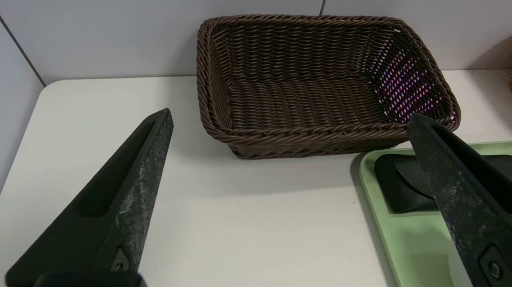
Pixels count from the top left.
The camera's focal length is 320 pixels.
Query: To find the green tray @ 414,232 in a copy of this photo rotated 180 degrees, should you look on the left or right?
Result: left
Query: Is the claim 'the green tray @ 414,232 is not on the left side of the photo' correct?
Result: yes
